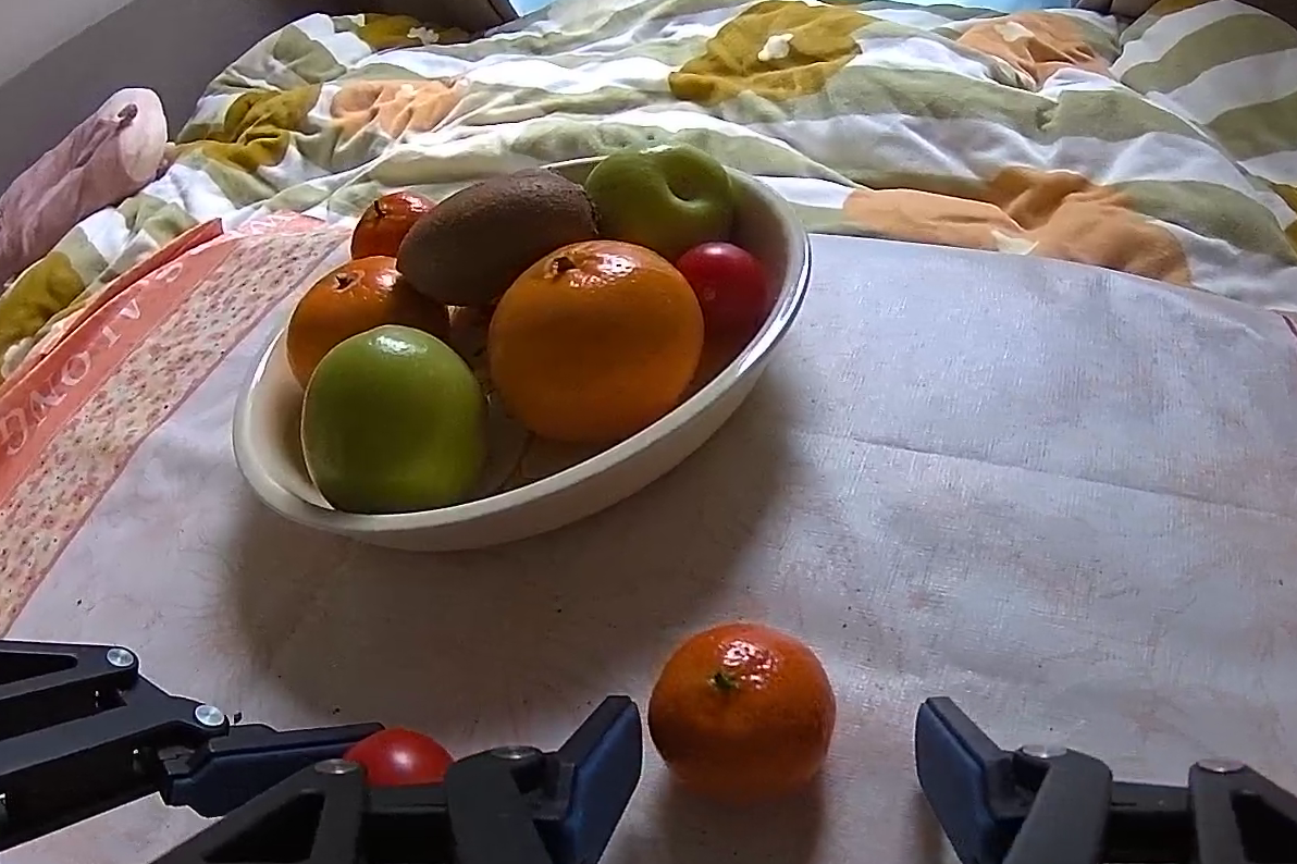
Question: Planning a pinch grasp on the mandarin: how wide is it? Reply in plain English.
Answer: Close to 0.036m.

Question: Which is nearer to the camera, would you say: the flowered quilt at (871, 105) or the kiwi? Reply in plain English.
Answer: The closer one is the kiwi.

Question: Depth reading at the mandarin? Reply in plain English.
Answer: Depth: 0.146m.

